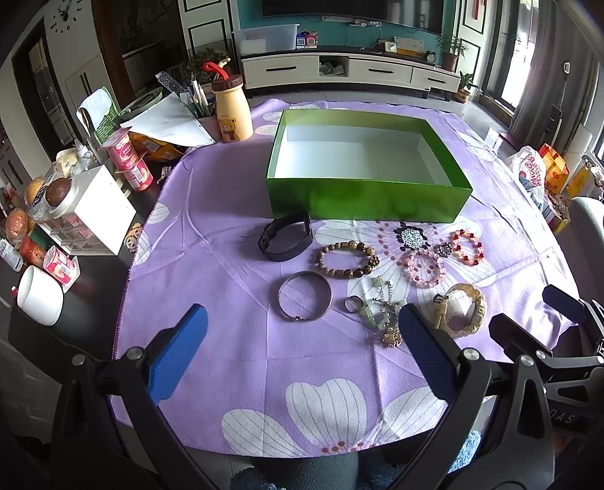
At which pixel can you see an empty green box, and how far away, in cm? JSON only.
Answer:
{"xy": [368, 201], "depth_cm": 28.1}

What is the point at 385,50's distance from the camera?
4.811 ft

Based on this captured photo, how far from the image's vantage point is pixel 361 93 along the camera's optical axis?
166.8 cm

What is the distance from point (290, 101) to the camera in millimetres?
1574

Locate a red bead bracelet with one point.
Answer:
[467,246]

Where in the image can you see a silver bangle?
(305, 295)

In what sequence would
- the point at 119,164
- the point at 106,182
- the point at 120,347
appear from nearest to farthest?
1. the point at 120,347
2. the point at 106,182
3. the point at 119,164

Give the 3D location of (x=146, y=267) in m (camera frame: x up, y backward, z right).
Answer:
(-0.041, -0.279, -0.225)

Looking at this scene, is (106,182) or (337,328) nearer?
(337,328)

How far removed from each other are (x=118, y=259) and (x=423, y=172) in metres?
0.55

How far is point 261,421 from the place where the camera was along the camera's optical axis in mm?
174

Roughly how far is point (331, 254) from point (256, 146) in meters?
0.28

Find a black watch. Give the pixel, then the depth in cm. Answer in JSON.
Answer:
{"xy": [286, 241], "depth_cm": 29.7}

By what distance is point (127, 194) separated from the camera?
0.38 m

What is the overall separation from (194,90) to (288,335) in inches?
19.96

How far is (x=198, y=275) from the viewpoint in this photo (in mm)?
271

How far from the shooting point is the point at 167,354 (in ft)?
0.23

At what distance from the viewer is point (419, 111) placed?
548mm

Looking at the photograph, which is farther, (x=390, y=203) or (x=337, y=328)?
(x=390, y=203)

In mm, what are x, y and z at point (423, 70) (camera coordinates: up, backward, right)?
(1516, -1453, 1091)

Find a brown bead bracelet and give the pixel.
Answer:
(347,259)

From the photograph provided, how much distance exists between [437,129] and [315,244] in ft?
1.61

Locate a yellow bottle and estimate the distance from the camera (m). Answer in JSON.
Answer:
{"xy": [230, 109], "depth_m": 0.386}
